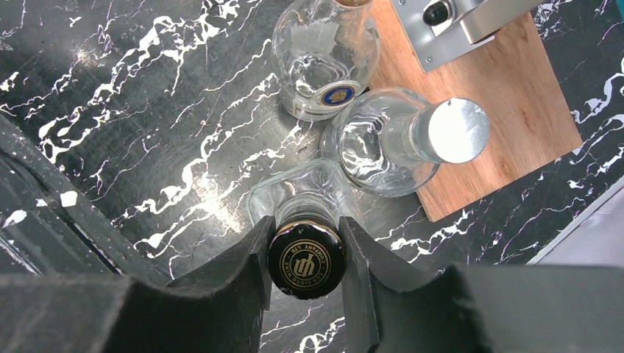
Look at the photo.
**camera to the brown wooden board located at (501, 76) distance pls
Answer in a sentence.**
The estimated depth of the brown wooden board from the camera is 15.5 inches.

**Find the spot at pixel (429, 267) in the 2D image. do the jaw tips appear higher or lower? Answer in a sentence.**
In the 2D image, the jaw tips appear higher than the spot at pixel (429, 267).

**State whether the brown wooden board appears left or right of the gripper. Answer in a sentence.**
Horizontally, the brown wooden board is offset from the gripper to the right.

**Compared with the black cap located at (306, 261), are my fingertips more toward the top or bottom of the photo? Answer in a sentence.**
The fingertips are nearer the top of the photo than the black cap located at (306, 261).

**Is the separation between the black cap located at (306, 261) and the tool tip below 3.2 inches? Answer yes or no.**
yes

